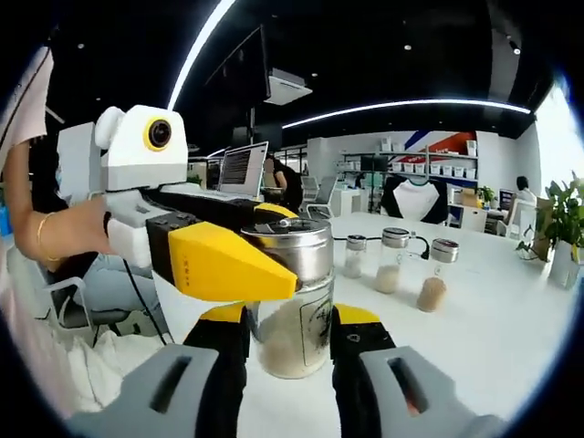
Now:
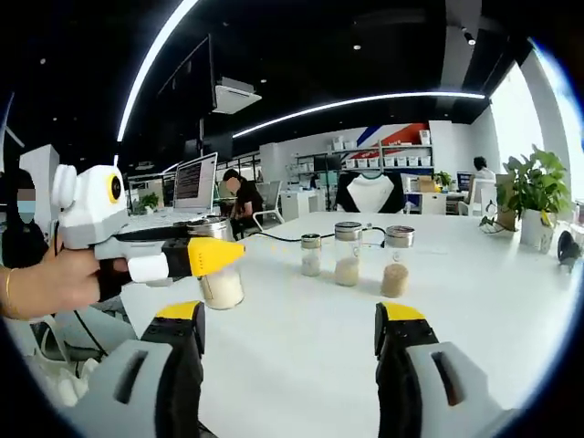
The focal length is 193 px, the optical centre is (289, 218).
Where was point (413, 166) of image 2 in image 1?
[458, 177]
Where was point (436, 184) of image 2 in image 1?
[479, 199]
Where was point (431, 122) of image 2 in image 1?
[478, 133]
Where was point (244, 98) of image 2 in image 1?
[294, 90]
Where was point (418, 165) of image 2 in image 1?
[463, 177]
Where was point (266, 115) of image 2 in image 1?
[316, 109]
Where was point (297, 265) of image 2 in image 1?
[339, 264]
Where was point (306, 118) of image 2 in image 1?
[355, 115]
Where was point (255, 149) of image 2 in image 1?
[302, 142]
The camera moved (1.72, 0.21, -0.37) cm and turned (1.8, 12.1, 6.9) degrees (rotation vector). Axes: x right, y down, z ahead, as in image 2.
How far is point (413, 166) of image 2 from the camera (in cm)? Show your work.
Match in image 1: (458, 177)
Lens distortion: too large to triangulate
Depth by eye ≈ 378.0 cm
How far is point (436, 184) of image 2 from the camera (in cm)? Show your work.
Match in image 1: (479, 199)
Lens distortion: too large to triangulate
Depth by eye ≈ 216.9 cm
